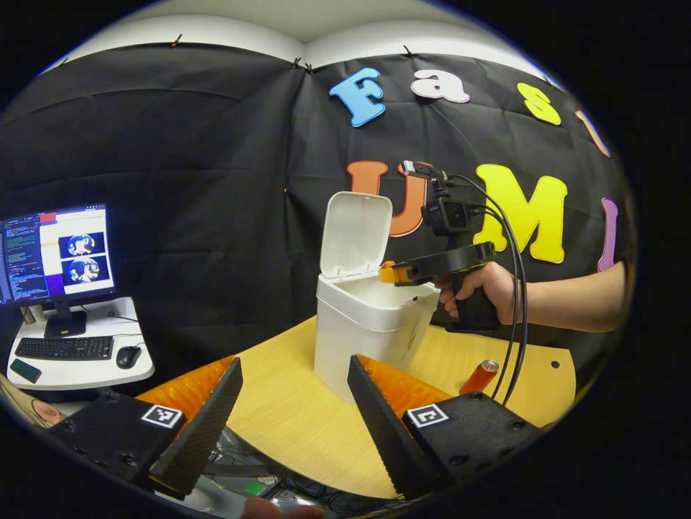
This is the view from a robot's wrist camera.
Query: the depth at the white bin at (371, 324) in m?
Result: 0.334
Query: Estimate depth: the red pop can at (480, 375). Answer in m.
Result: 0.412
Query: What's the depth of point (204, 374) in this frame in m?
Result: 0.096
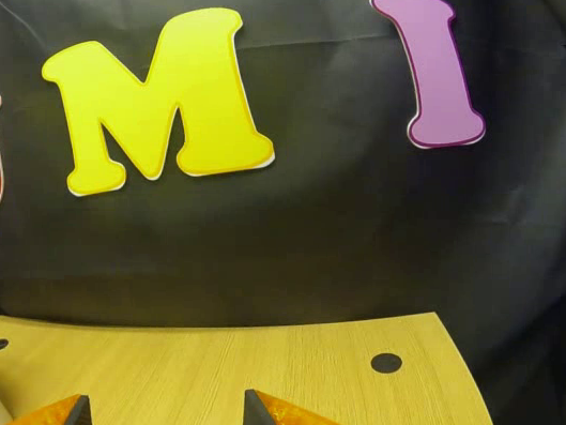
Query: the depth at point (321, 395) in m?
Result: 0.450
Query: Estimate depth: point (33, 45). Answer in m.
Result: 0.429
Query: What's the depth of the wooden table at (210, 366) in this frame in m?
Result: 0.518
